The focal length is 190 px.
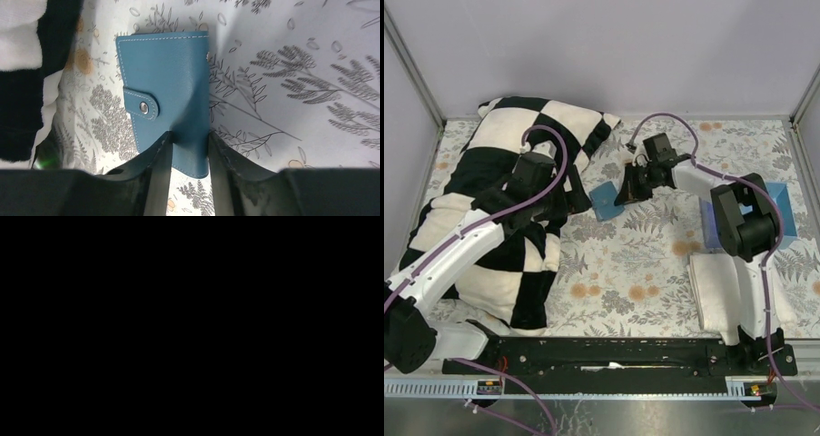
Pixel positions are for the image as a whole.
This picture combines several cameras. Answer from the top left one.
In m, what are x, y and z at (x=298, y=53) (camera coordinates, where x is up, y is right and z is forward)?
(0.031, 0.058, 0.104)

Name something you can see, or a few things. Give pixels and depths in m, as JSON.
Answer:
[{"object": "checkered blanket", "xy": [19, 94], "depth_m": 0.164}, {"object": "floral tablecloth", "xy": [291, 90], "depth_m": 0.112}, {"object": "blue card holder", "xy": [166, 72], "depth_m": 0.128}]

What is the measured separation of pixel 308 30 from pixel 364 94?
0.04m

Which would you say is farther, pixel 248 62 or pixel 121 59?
pixel 121 59

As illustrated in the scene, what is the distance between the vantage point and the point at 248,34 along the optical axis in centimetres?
11.5

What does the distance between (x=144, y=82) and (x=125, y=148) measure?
0.11 m

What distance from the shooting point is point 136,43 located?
136mm

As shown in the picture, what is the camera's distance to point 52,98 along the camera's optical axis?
0.24 metres

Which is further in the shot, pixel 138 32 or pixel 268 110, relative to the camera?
pixel 138 32

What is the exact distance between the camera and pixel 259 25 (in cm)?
11.0

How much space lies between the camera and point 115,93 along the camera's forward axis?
19.9 centimetres

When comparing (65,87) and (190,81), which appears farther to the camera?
(65,87)

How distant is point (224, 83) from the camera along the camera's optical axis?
0.436 ft

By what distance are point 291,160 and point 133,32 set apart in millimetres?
155

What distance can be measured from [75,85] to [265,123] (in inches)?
8.87

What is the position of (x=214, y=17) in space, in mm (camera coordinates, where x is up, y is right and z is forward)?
(58, 14, 122)

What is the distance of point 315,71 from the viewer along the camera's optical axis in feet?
0.34

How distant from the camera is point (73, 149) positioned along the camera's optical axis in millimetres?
302
